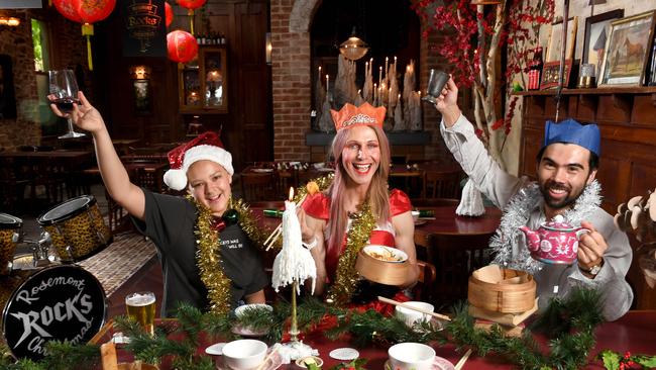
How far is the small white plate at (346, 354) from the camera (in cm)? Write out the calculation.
Edges: (328, 354), (359, 354)
Real size ≈ 8.8 cm
Apparent size = 359 - 328 = 31 px
Focal length ≈ 500 px
Distance from the camera = focal length × real size / apparent size = 500 × 8.8 / 31 = 141.9 cm
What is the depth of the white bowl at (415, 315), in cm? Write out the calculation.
Edges: (394, 309), (434, 310)
Real size ≈ 11.8 cm
Apparent size = √((434 - 394)² + (310 - 309)²) = 40 px
Distance from the camera = focal length × real size / apparent size = 500 × 11.8 / 40 = 147.5 cm
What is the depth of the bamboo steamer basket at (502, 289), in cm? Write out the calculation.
Edges: (468, 289), (536, 289)
Real size ≈ 17.7 cm
Apparent size = 536 - 468 = 68 px
Distance from the camera = focal length × real size / apparent size = 500 × 17.7 / 68 = 130.1 cm
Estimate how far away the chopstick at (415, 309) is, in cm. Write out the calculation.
Edges: (378, 298), (451, 320)
Real size ≈ 22.2 cm
Apparent size = √((451 - 378)² + (320 - 298)²) = 76 px
Distance from the camera = focal length × real size / apparent size = 500 × 22.2 / 76 = 146.1 cm
